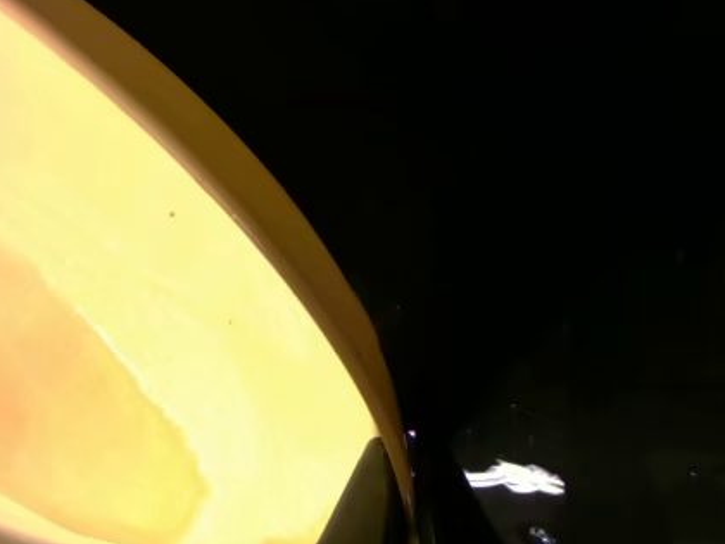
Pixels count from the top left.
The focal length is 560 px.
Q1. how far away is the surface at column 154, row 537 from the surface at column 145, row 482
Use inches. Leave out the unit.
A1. 0.8

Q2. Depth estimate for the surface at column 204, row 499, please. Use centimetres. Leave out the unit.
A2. 13.5

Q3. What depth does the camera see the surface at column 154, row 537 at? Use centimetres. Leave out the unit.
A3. 14.6

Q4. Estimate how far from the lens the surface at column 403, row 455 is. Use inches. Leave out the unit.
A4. 3.3

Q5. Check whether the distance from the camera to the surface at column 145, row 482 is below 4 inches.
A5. No

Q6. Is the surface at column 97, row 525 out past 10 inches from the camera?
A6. No

